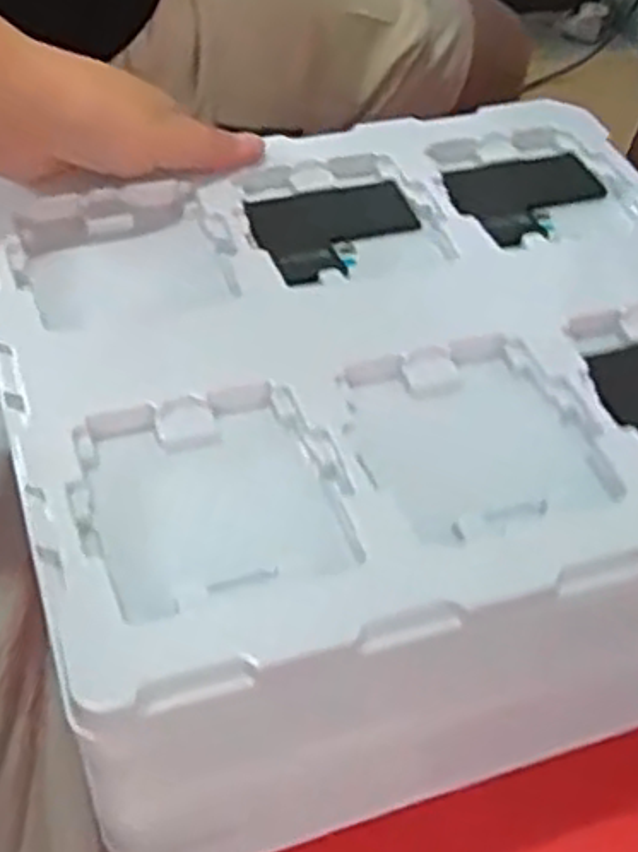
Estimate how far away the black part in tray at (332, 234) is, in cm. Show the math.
Edges: (256, 245), (419, 217)
Actual span ≈ 7.5 cm
Apparent span = sqrt((419 - 256)^2 + (245 - 217)^2) = 165 px
Focal length ≈ 980 px
Depth = focal length * actual span / apparent span = 980 * 7.5 / 165 = 44.5 cm
